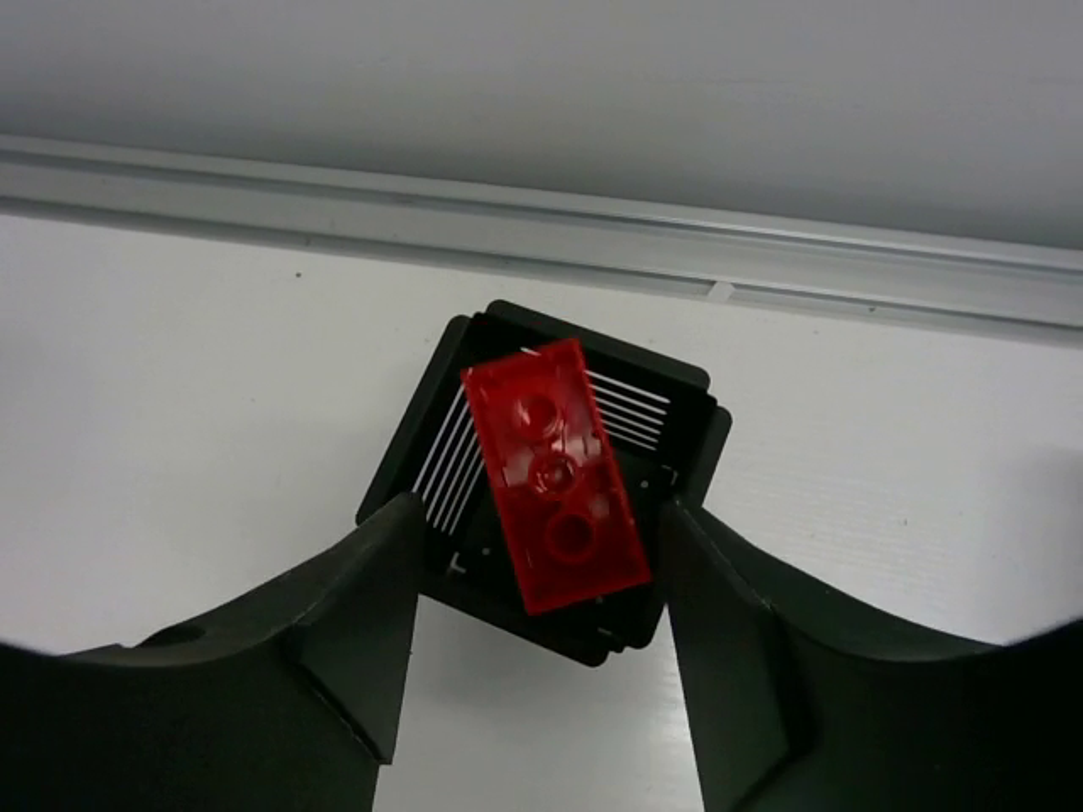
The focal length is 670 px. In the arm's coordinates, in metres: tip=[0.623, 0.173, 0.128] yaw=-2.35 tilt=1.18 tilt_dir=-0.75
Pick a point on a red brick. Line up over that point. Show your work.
Red brick: at (555, 491)
Going straight down, the gripper lands at: (541, 510)
Gap right in the image ≈ 0.004 m
Gap up in the image ≈ 0.003 m
Image right, in the arm's axes = (cos(yaw), sin(yaw)) = (cos(-2.35), sin(-2.35)) = (-0.703, -0.711)
Image up, in the arm's axes = (-sin(yaw), cos(yaw)) = (0.711, -0.703)
Move = gap right * image right + gap up * image up = 0.004 * (-0.703, -0.711) + 0.003 * (0.711, -0.703) = (-0.001, -0.005) m
New position = tip + move = (0.623, 0.173) + (-0.001, -0.005) = (0.622, 0.168) m
Distance to move = sqrt((-0.001)^2 + (-0.005)^2) = 0.005 m
Lined up to begin with (within 0.02 m)? 0.005 < 0.02, so yes
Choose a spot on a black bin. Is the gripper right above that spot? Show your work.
Black bin: at (427, 422)
Going straight down, the gripper lands at: (541, 510)
Gap right in the image ≈ -0.036 m
Gap up in the image ≈ 0.033 m
Image right, in the arm's axes = (cos(yaw), sin(yaw)) = (cos(-2.35), sin(-2.35)) = (-0.703, -0.711)
Image up, in the arm's axes = (-sin(yaw), cos(yaw)) = (0.711, -0.703)
Move = gap right * image right + gap up * image up = -0.036 * (-0.703, -0.711) + 0.033 * (0.711, -0.703) = (0.049, 0.002) m
New position = tip + move = (0.623, 0.173) + (0.049, 0.002) = (0.672, 0.175) m
Distance to move = sqrt(0.049^2 + 0.002^2) = 0.049 m
Lined up (within 0.02 m)? 0.049 >= 0.02, so no
